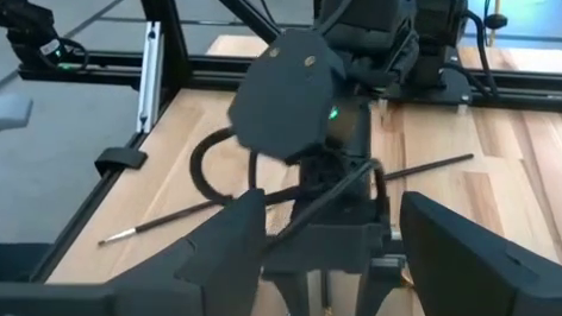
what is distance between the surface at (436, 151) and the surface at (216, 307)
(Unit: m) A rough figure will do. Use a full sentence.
Going straight from the surface at (436, 151) to the surface at (216, 307) covers 0.45 m.
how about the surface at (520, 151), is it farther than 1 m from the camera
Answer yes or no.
no
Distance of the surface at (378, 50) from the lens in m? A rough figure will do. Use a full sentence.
The surface at (378, 50) appears at a camera distance of 0.26 m.
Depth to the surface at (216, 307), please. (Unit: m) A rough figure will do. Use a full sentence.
The distance from the camera to the surface at (216, 307) comes out to 0.06 m.
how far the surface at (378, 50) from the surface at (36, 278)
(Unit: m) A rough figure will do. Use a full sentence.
The real-world distance between the surface at (378, 50) and the surface at (36, 278) is approximately 0.37 m.
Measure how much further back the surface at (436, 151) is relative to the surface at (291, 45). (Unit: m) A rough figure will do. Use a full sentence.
Relative to the surface at (291, 45), the surface at (436, 151) is further back by 0.24 m.
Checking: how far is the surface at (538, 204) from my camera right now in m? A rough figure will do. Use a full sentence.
Measured from the camera, the surface at (538, 204) is 0.39 m away.
